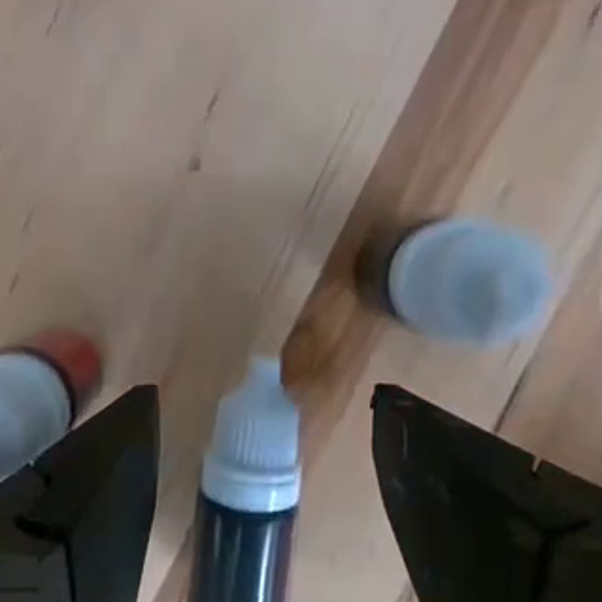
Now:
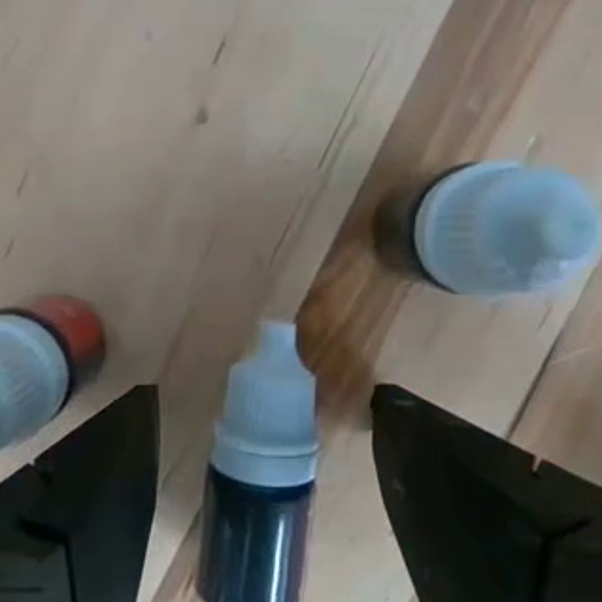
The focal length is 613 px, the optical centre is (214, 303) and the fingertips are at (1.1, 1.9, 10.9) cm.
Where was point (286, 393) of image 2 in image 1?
[271, 425]
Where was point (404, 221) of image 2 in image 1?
[380, 268]
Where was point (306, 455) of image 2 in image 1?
[289, 482]
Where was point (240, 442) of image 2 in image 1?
[228, 470]
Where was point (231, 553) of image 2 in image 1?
[218, 574]
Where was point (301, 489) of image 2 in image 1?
[284, 514]
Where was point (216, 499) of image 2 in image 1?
[204, 523]
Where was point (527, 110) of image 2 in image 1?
[496, 159]
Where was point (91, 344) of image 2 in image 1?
[91, 377]
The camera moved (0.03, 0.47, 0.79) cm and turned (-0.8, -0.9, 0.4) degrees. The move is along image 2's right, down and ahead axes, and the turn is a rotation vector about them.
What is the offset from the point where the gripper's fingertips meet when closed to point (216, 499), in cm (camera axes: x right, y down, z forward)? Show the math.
Match in image 1: (204, 523)
Lens distortion: small, but the shift is too small to rely on once the turn is undone
Depth by eye ≈ 10.1 cm
Right of the camera = (x - centre x) * depth / focal length = (216 - 214) * 10.1 / 613 = 0.0 cm
Down from the camera = (y - centre y) * depth / focal length = (499 - 303) * 10.1 / 613 = 3.2 cm
From the fingertips = (right, down, depth) - fingertips = (0.0, 3.2, 10.1) - (1.1, 1.9, 10.9) = (-1.1, 1.3, -0.8) cm
Between the fingers? maybe
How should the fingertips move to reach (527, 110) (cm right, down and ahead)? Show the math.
Match in image 1: (496, 159)
Lens distortion: small
Corrected for the turn = (496, 159) rotated by (0.8, 0.9, -0.4) degrees = (508, 147)
Disparity in y = 147 - 110 = 37 px
Pixels from centre = 147 - 303 = -156 px
Depth = (focal length * move down - pixels from centre * move ahead) / disparity = (613 * 0.47 - (-156) * 0.79) / 37 = (288.11 - (-123.24)) / 37 = 411.35 / 37 = 11.1 cm
Right of the camera = (x - centre x) * depth / focal length = (527 - 214) * 11.1 / 613 = 5.7 cm
Down from the camera = (y - centre y) * depth / focal length = (110 - 303) * 11.1 / 613 = -3.5 cm
From the fingertips = (right, down, depth) - fingertips = (5.7, -3.5, 11.1) - (1.1, 1.9, 10.9) = (4.6, -5.4, 0.2) cm
Between the fingers? no
